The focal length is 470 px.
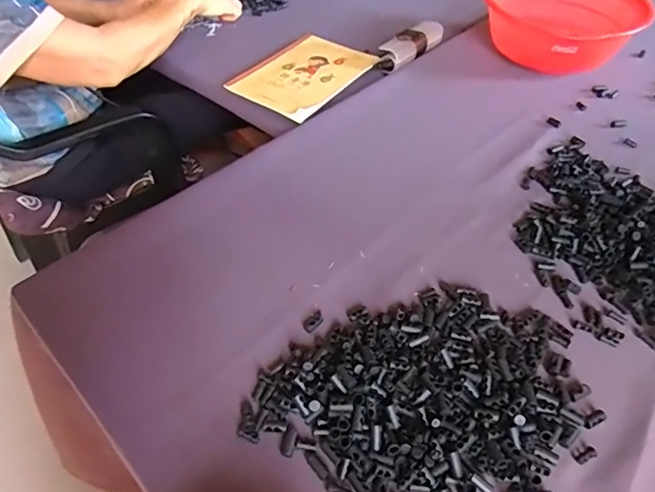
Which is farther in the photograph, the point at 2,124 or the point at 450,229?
the point at 2,124

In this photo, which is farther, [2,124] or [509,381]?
[2,124]

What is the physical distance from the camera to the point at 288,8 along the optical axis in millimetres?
943

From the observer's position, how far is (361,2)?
0.985 meters

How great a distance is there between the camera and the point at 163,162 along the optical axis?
2.808 ft

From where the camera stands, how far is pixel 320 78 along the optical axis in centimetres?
73.2

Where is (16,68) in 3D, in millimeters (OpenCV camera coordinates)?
(-381, -217, 574)

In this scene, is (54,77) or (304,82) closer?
(54,77)

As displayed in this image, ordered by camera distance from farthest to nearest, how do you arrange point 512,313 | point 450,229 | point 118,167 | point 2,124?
point 118,167 → point 2,124 → point 450,229 → point 512,313

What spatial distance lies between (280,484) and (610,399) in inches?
10.94

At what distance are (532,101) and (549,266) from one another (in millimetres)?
322

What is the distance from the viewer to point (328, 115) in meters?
0.657

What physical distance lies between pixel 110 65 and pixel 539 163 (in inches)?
22.65

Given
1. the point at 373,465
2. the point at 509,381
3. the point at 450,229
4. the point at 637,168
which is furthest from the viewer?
the point at 637,168

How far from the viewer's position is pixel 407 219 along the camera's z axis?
52.3 centimetres

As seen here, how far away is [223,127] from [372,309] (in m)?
0.664

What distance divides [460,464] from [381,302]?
0.509ft

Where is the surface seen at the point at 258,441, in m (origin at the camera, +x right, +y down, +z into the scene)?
(-0.053, 0.149, 0.359)

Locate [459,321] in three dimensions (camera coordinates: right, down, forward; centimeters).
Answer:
(12.2, 6.9, 43.1)

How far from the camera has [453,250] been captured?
0.494 meters

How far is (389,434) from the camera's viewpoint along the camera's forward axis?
14.02 inches

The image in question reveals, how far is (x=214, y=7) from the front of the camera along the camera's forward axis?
817mm

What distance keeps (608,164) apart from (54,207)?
2.695 feet
